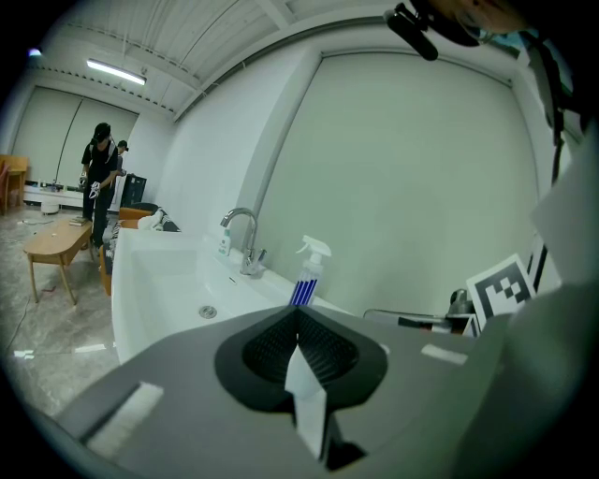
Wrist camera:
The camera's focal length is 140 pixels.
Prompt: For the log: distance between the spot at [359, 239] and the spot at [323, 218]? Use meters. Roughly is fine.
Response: About 0.20 meters apart.

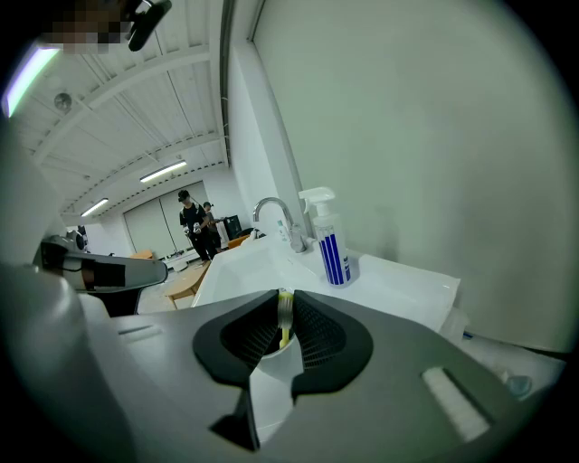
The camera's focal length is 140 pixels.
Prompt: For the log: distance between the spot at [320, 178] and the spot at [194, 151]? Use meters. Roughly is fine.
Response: About 3.81 meters apart.

